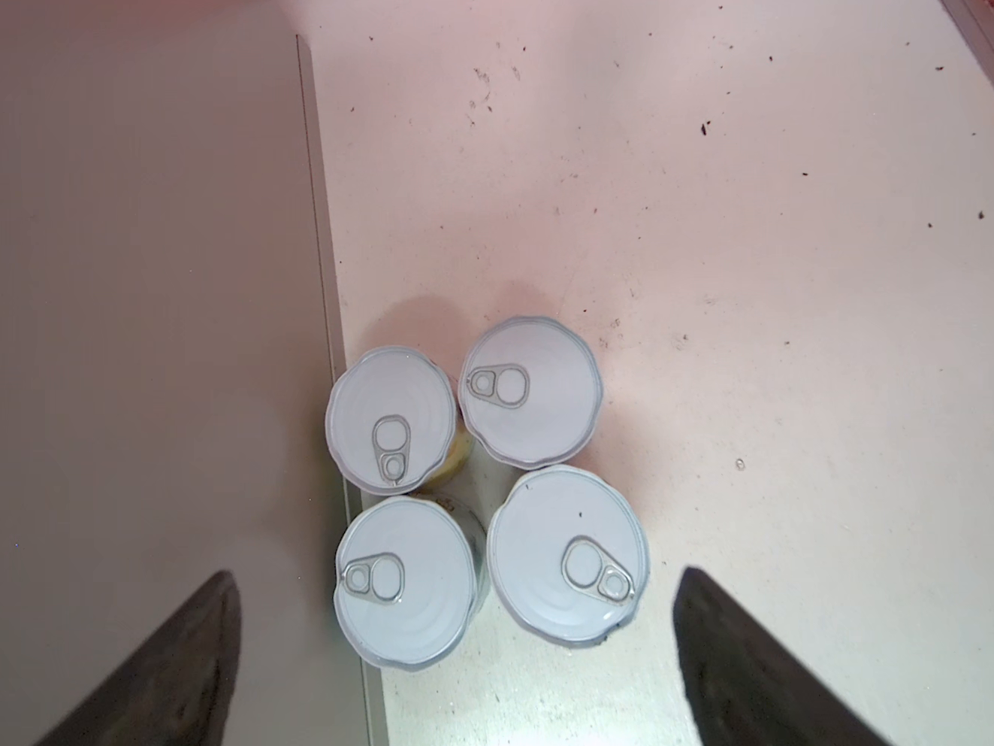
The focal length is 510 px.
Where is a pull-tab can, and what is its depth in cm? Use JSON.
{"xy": [410, 588], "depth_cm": 25.2}
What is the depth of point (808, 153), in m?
0.325
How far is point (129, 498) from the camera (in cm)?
17.4
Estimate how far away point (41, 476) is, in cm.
14.6
